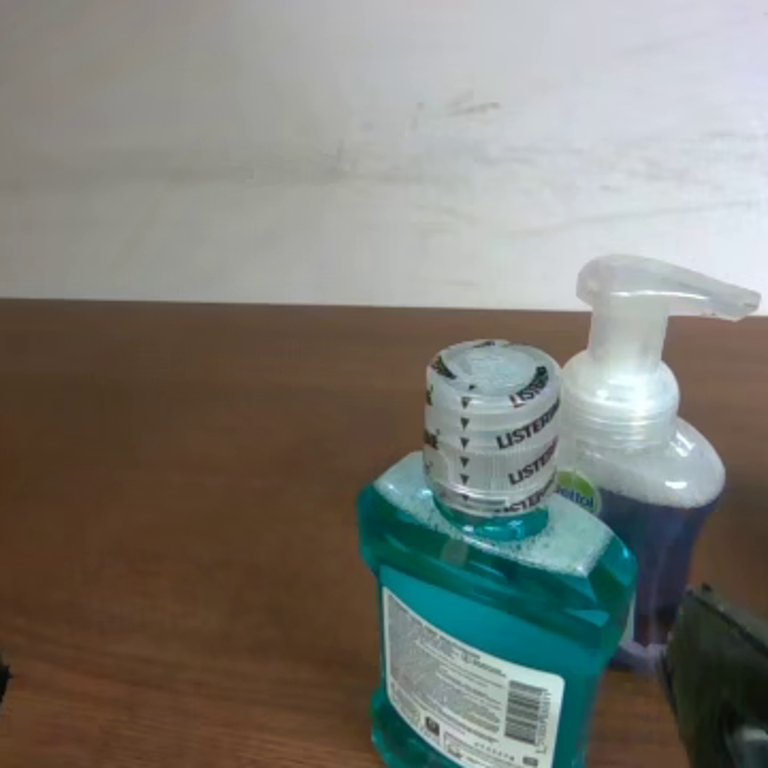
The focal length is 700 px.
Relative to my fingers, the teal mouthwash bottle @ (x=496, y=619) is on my right.
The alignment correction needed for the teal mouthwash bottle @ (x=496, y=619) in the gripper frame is 40 mm right and 56 mm down.
